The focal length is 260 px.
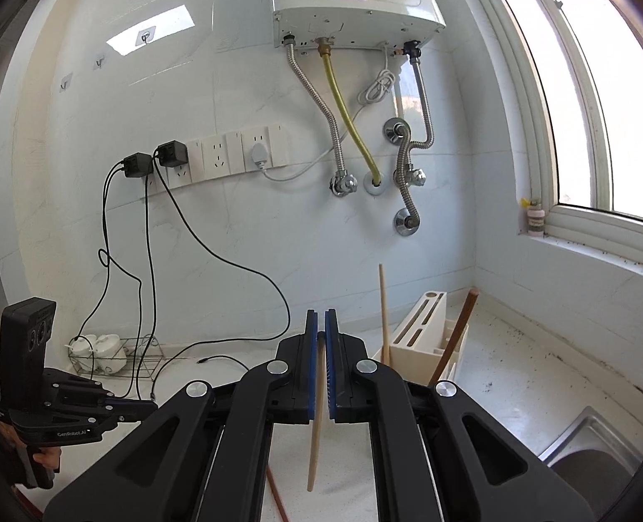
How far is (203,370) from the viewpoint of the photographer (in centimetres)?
50.6

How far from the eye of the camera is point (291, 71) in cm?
43.2

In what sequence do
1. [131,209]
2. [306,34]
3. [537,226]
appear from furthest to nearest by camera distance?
[131,209] → [537,226] → [306,34]

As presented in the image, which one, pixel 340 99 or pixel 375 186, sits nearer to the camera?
pixel 340 99

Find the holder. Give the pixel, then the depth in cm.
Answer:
(425,337), 28.6 cm

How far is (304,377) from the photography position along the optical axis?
0.079 m

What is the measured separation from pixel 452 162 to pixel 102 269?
92.1 centimetres

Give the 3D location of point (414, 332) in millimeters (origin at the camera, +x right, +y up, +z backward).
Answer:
(111, -85, -286)

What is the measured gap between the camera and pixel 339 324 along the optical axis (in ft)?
1.931

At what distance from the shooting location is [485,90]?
0.407 metres

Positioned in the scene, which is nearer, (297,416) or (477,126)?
(297,416)

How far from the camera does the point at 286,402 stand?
6.9cm

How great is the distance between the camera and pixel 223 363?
0.532 m

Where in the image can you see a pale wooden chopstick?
(315, 429)

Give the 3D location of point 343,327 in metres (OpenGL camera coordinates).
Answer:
(0.052, -0.158, -0.594)

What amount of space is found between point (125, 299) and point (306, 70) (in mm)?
690

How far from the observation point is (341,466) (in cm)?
26.5

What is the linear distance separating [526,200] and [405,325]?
0.412 meters

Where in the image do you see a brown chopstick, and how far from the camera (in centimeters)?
[455, 337], 16.5 centimeters

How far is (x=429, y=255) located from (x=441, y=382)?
573mm
